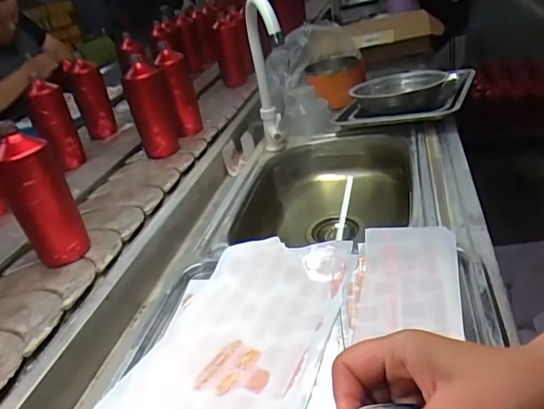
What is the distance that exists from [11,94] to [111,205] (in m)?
1.05

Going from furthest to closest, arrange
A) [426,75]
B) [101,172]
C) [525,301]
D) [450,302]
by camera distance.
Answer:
[525,301]
[426,75]
[101,172]
[450,302]

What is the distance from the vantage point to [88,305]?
59.6 cm

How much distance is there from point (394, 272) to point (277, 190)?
48.7 cm

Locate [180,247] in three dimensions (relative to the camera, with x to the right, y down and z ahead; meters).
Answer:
(-0.156, 0.073, 0.804)

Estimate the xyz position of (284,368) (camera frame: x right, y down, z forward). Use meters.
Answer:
(0.013, 0.165, 0.472)

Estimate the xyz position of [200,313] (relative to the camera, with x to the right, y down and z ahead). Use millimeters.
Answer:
(-87, 132, 571)

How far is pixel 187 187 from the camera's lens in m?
0.80

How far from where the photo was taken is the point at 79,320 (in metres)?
0.57

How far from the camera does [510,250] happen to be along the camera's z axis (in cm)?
119.2

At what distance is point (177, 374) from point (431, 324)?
0.27 m

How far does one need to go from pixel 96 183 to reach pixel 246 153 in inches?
12.49

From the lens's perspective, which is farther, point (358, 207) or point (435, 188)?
point (358, 207)

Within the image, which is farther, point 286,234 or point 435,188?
point 286,234

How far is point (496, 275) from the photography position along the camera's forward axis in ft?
1.67

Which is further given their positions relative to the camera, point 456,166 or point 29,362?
point 456,166

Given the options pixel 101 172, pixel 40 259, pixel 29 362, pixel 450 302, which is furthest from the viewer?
pixel 101 172

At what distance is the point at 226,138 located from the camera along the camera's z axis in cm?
102.4

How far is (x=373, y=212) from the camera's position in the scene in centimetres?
94.8

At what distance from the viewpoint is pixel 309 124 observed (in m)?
1.02

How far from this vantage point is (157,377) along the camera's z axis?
0.49 metres

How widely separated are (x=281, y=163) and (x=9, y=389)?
652 millimetres

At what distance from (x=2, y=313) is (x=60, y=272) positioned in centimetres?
9.1
